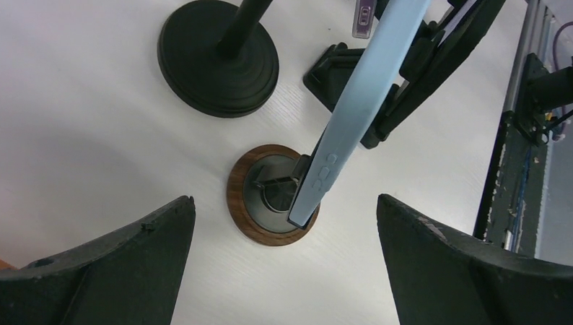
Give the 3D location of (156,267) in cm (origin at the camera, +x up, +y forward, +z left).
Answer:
(-3.6, 10.6, 4.4)

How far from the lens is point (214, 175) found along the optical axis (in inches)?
10.59

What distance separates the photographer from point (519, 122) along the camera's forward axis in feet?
1.714

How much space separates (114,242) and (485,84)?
588 mm

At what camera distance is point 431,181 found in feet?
1.308

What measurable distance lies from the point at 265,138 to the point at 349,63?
0.124m

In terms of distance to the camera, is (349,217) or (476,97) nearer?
(349,217)

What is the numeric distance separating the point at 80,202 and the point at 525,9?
0.867m

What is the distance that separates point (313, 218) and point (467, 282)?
9.01 inches

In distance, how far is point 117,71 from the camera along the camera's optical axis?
0.817 feet

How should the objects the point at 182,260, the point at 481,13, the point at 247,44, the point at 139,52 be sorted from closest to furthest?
the point at 182,260
the point at 481,13
the point at 139,52
the point at 247,44

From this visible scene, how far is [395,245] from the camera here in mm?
121

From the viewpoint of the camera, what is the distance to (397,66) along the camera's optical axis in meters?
0.093

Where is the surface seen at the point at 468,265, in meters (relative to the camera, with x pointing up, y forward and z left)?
(-0.024, 0.073, -0.043)

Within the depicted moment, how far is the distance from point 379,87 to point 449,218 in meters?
0.372

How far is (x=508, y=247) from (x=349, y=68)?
35.5 cm

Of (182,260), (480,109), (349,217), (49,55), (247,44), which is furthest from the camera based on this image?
(480,109)

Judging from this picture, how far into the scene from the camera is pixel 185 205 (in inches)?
5.36

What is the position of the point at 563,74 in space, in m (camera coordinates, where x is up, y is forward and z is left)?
(0.147, 0.517, -0.465)

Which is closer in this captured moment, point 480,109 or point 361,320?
point 361,320

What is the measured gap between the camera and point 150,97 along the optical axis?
257 millimetres

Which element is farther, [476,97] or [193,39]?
[476,97]

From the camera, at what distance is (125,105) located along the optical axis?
247mm
